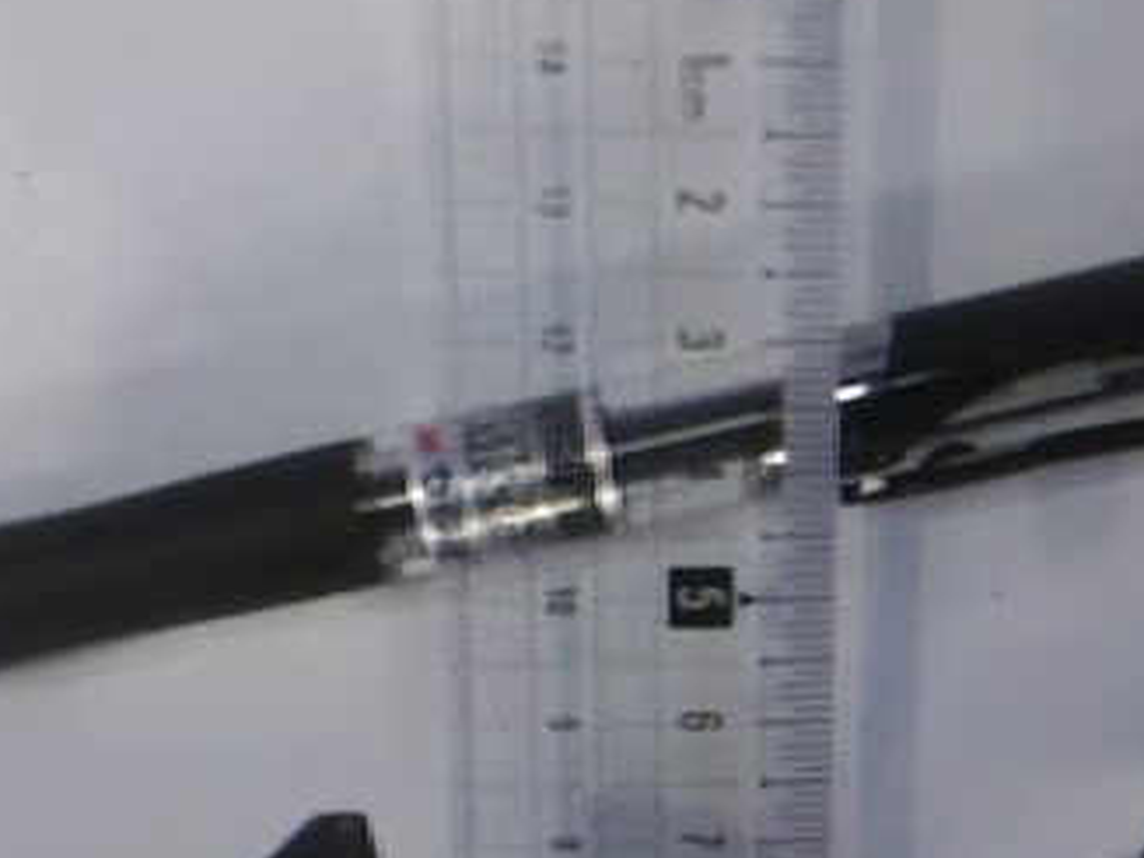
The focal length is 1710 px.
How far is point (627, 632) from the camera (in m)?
0.134
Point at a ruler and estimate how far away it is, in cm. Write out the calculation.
Position in the image: (652, 152)
Endpoints: (461, 594), (832, 589)
Span in the image = √((832 - 461)² + (594 - 589)²) = 371 px
Real span ≈ 3.0 cm
Depth = focal length · real span / span in the image = 1710 · 3.0 / 371 = 13.8 cm
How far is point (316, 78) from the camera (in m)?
0.133
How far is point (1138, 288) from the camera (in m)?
0.132
